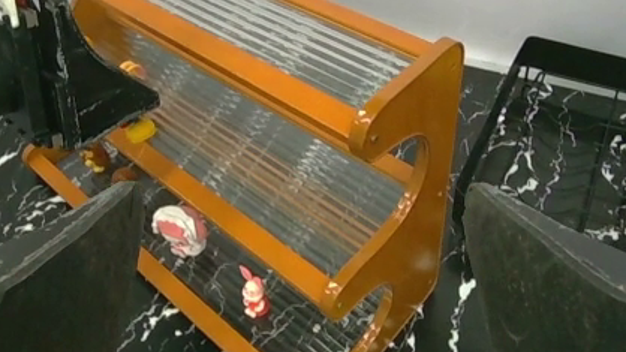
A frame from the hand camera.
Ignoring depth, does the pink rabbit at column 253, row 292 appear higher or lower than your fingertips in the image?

lower

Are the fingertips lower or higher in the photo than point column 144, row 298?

higher

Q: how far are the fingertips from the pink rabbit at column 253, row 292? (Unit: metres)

0.413 meters

